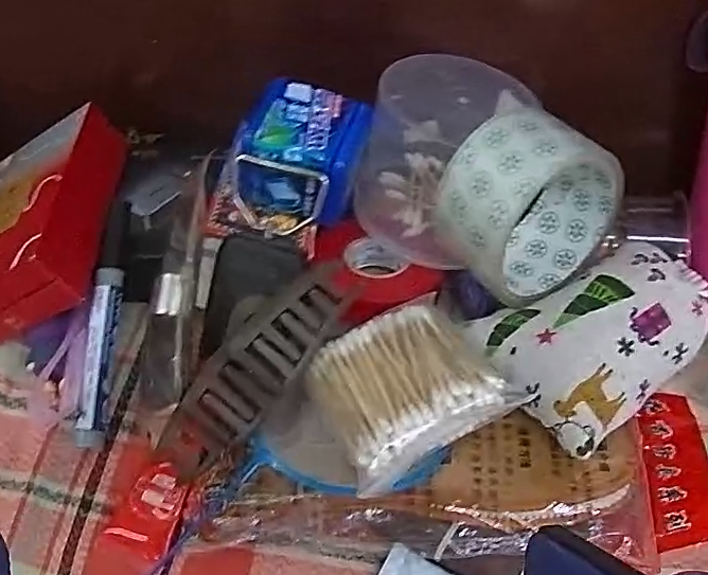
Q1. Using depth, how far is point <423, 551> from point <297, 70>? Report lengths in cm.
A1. That's roughly 27.6 cm.

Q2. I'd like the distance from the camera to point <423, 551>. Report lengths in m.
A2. Approximately 0.351 m.

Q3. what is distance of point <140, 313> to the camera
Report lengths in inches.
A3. About 17.3 in.

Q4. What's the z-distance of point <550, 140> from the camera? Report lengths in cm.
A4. 35.2 cm from the camera.

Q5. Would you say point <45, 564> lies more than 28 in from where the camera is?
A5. no

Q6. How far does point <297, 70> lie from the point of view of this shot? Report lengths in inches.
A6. That's 17.8 in.

